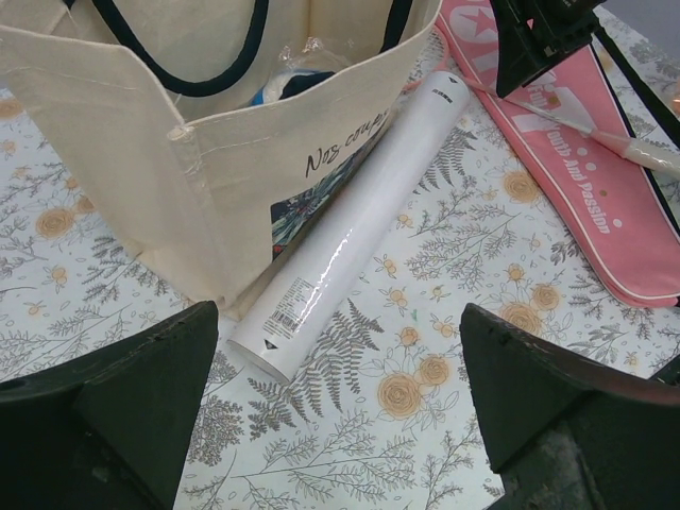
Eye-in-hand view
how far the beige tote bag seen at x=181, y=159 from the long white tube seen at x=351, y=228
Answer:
about 209 mm
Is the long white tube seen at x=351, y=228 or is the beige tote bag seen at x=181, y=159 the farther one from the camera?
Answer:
the long white tube
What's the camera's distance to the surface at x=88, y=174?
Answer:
about 302 mm
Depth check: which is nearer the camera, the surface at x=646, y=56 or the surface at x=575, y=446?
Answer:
the surface at x=575, y=446
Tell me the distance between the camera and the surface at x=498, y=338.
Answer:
about 111 mm
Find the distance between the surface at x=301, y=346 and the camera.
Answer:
about 342 mm
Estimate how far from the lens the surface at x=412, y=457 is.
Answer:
about 358 mm
